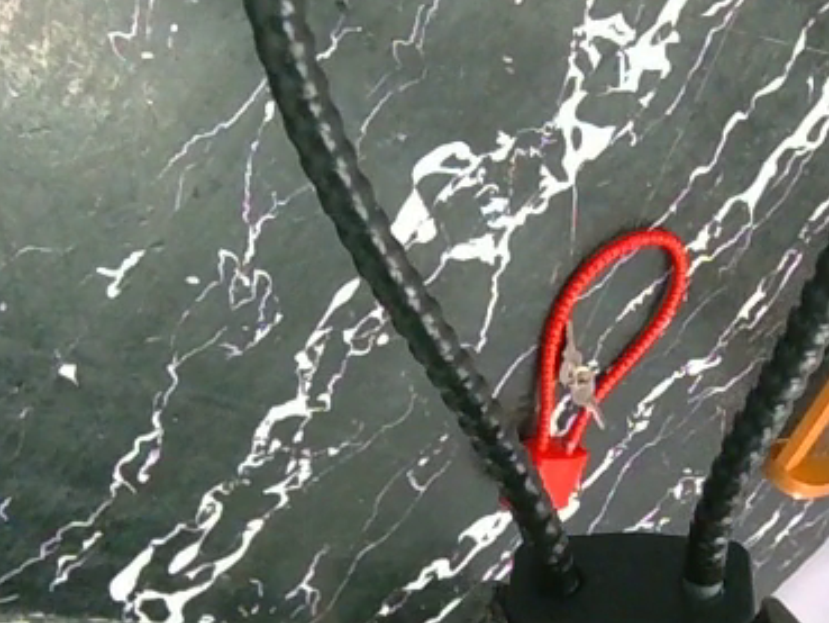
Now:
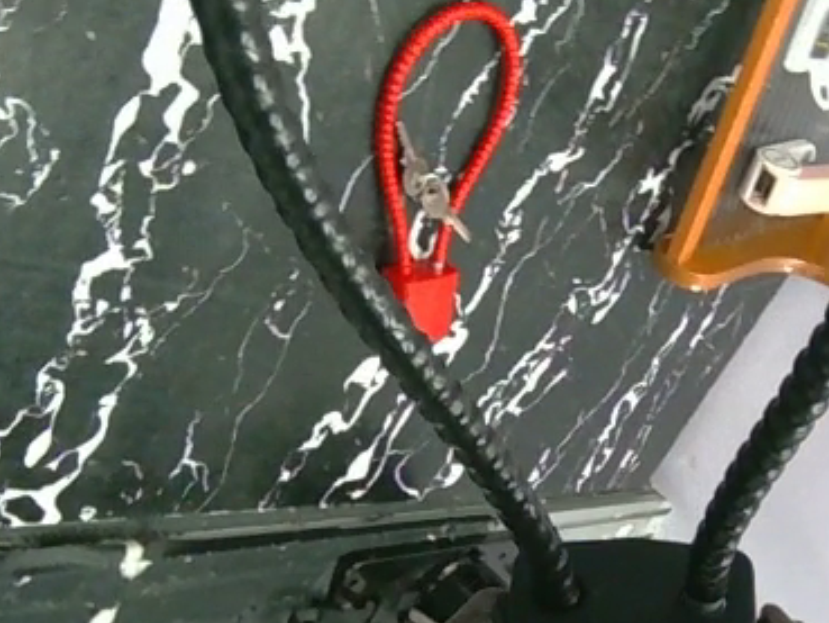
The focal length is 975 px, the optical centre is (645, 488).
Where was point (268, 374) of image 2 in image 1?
[396, 519]
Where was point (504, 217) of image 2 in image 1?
[637, 408]
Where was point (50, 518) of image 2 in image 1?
[173, 620]
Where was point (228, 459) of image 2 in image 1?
[339, 589]
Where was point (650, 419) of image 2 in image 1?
hidden
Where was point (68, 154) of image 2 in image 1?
[289, 318]
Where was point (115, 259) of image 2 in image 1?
[299, 407]
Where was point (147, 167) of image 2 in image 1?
[348, 335]
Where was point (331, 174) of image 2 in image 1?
[496, 357]
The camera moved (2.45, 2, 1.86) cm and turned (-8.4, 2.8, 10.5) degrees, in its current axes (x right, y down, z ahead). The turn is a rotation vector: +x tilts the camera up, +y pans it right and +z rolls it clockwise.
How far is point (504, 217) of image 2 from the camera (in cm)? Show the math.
Match in image 1: (637, 408)
Lens distortion: small
Without the rotation = (637, 408) rotated by (8.4, -2.8, -10.5) degrees = (561, 269)
Shift in x = 561 - 504 = 57 px
Pixels from centre = 561 - 645 = -84 px
Depth = (focal length * move right - pixels from centre * move ahead) / shift = (975 * 2.45 - (-84) * 1.86) / 57 = (2388.75 - (-156.24)) / 57 = 2544.99 / 57 = 44.6 cm
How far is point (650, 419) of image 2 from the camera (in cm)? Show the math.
Match in image 1: hidden, so can't triangulate
Depth by eye ≈ 72.3 cm
